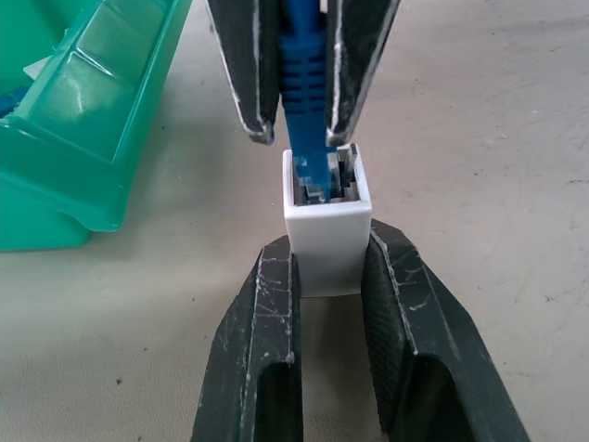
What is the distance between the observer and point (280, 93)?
6.5cm

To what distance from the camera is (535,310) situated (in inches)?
3.42

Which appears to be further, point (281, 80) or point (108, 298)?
point (108, 298)

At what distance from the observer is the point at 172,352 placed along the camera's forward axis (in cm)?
8.9

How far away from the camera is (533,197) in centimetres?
10.6

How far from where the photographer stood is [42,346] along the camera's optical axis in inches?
3.69

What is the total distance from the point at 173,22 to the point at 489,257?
141mm

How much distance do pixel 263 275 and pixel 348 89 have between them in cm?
3.9

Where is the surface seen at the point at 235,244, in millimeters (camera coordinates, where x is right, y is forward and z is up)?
(-17, 105, -7)

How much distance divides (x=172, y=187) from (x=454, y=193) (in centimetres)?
9.0

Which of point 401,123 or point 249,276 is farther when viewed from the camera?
point 401,123

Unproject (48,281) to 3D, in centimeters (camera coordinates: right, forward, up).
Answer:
(-7.1, 10.5, -1.8)

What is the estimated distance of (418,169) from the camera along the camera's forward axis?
0.116 meters

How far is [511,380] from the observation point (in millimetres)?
78

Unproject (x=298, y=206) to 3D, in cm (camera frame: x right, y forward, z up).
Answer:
(0.1, 7.6, 0.3)

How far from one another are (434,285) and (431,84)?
100mm

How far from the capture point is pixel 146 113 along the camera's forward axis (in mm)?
117

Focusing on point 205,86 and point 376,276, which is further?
point 205,86

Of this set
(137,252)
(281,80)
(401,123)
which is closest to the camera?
(281,80)

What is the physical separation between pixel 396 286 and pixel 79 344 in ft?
0.266

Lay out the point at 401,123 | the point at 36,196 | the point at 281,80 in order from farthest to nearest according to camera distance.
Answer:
1. the point at 401,123
2. the point at 36,196
3. the point at 281,80

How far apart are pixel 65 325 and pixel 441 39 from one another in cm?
17.5

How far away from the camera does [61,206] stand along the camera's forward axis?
0.088m
